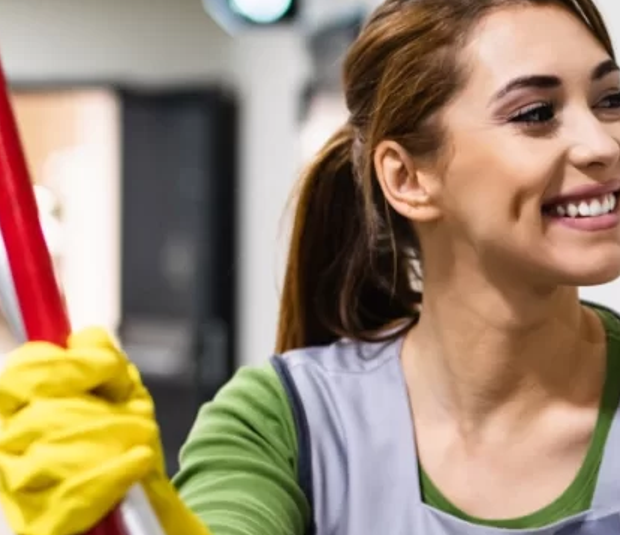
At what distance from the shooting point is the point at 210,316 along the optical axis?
892 centimetres

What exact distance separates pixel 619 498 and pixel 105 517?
1.53ft

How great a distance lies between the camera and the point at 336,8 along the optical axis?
6215 mm

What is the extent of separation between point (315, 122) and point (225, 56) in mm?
3709

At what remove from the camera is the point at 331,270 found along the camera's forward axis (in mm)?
1579

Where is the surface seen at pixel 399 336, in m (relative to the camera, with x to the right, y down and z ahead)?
(0.07, 0.06, 1.50)

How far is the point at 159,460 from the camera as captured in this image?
1.03 metres

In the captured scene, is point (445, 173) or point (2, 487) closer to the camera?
point (2, 487)

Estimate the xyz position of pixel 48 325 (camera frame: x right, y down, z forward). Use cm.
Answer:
(-14, 3, 100)

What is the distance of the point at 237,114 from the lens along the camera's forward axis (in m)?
9.30

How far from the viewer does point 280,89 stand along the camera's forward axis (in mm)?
7751

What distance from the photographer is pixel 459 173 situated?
1360 millimetres

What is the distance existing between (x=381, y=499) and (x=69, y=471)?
42cm

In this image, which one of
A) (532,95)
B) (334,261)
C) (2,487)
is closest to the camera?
(2,487)

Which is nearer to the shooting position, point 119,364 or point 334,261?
point 119,364

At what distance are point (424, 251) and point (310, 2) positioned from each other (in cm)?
547

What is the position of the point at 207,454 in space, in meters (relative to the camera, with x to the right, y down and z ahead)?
(-0.07, 0.14, 1.31)

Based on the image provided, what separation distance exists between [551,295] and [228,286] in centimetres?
758

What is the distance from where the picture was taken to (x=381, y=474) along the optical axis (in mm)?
1349

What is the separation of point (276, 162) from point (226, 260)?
4.13 feet

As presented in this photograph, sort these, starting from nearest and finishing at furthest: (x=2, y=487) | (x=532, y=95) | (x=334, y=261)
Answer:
1. (x=2, y=487)
2. (x=532, y=95)
3. (x=334, y=261)

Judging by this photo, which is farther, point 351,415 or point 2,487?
point 351,415

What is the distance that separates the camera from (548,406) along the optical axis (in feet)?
4.49
